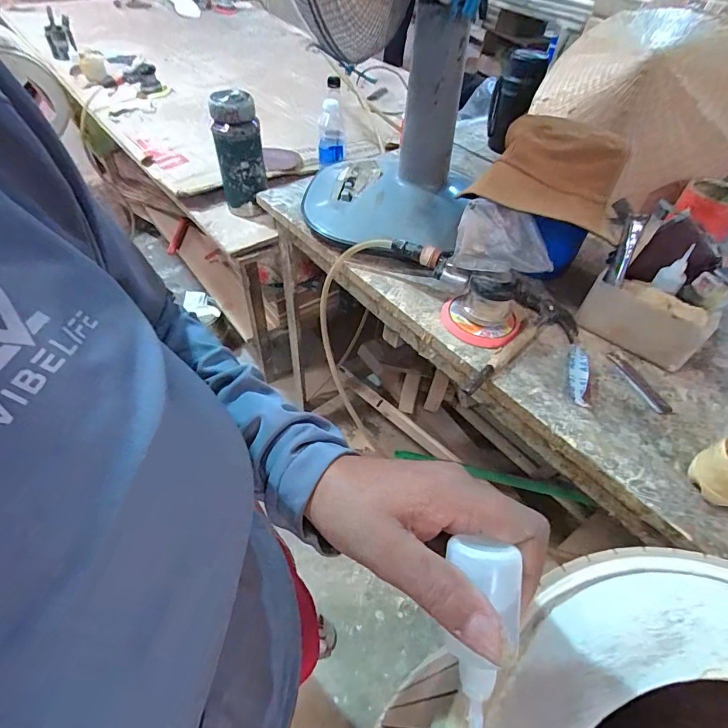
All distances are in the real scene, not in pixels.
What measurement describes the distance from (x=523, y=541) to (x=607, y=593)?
0.391ft

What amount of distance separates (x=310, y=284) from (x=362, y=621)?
1.050 meters

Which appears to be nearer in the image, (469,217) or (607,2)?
(469,217)

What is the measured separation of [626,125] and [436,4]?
390 mm

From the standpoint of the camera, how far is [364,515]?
0.196 meters

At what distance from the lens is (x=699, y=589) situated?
0.264 metres

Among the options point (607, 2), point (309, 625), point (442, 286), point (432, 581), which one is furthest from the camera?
point (607, 2)

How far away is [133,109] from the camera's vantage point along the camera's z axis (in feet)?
4.723

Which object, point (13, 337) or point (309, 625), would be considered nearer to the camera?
point (13, 337)

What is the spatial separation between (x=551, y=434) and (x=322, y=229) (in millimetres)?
484

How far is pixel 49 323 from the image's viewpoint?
144 millimetres

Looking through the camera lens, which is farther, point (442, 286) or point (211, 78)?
point (211, 78)

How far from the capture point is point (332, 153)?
3.152 feet

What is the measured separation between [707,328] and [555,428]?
24.0 cm

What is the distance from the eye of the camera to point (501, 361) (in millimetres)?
570

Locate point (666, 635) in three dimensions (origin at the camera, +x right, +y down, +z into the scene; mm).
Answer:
(179, 160, 249)

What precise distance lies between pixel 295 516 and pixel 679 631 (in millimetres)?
239

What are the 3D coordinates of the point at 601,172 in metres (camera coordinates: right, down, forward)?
(0.319, -0.257, 0.564)

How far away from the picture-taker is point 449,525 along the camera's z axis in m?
0.200

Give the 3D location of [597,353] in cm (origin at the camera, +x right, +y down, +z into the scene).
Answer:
(33.6, -1.6, 60.4)

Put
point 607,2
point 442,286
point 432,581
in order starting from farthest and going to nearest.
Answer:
point 607,2 > point 442,286 > point 432,581

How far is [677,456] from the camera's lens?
1.627 ft

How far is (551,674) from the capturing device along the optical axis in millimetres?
232
